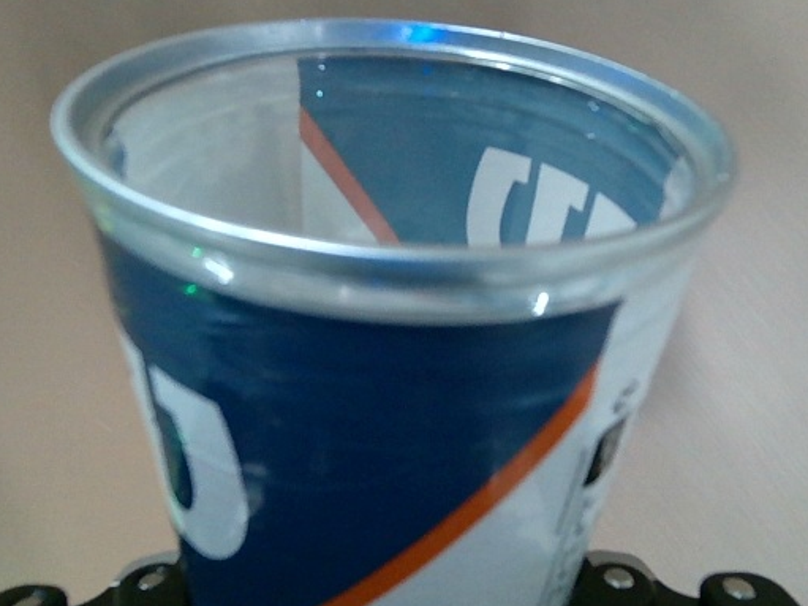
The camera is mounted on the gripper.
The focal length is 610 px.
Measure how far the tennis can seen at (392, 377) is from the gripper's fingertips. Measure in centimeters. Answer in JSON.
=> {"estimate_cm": 10.0}
